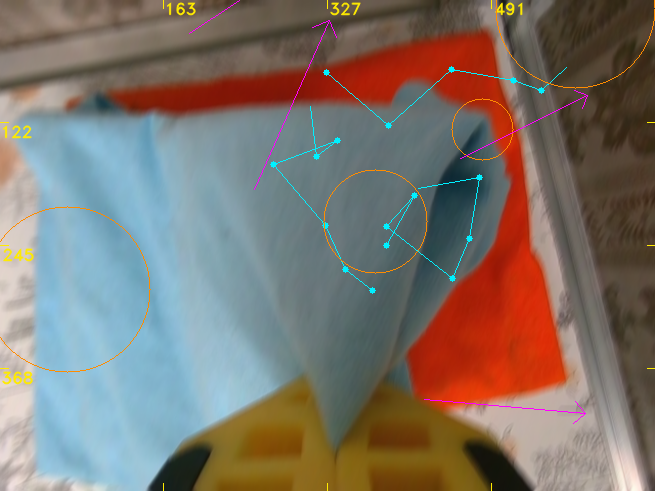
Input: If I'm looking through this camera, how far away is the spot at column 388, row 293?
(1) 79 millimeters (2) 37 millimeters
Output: (1)
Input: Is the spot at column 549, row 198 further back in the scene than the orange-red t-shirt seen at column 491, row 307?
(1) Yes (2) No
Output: (1)
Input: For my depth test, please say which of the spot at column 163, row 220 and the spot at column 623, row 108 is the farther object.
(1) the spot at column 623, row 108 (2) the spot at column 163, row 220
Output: (1)
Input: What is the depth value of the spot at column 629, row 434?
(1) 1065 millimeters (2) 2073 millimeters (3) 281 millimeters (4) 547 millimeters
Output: (3)
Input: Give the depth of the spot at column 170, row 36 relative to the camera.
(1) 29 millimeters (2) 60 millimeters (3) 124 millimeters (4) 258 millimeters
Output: (4)
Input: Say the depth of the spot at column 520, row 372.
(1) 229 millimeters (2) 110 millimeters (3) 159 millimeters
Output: (1)
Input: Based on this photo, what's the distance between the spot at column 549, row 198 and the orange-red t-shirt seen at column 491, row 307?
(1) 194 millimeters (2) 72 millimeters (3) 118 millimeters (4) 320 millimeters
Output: (3)
